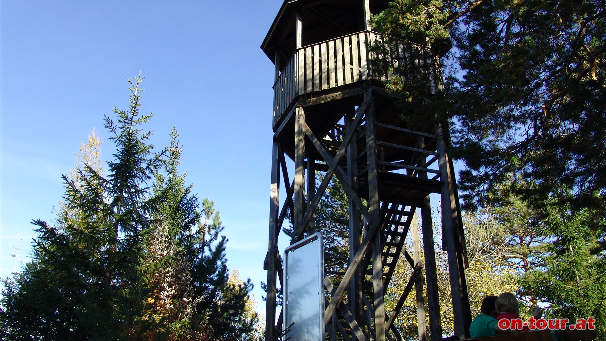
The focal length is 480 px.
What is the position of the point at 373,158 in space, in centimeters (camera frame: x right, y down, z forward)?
(118, -20, 794)

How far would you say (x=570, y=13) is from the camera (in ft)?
18.4

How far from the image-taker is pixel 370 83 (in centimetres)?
841

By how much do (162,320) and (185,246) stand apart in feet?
30.6

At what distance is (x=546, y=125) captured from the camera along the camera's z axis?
6.38 metres

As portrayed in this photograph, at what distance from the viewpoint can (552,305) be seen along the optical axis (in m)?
13.9

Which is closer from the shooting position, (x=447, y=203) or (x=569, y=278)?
(x=447, y=203)

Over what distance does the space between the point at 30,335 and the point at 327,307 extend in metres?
6.75

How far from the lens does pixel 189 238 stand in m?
18.3

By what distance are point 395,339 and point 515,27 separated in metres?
6.78

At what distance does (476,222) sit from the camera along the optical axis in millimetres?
19000

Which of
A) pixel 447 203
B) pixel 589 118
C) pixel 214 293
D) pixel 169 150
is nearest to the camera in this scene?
pixel 589 118

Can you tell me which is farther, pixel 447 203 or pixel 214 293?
pixel 214 293

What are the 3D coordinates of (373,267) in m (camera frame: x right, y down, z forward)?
(1.08, 1.48, 7.29)

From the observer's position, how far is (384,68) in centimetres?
743

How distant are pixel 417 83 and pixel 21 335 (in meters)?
9.23

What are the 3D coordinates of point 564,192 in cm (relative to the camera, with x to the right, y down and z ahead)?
(401, 34, 729)

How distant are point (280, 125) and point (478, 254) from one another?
38.3 feet

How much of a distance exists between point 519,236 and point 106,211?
18.9 meters

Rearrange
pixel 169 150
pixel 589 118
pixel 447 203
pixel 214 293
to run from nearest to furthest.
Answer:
pixel 589 118, pixel 447 203, pixel 169 150, pixel 214 293

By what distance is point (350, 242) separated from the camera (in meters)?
8.68

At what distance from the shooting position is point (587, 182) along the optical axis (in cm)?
643

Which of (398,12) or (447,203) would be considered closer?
(398,12)
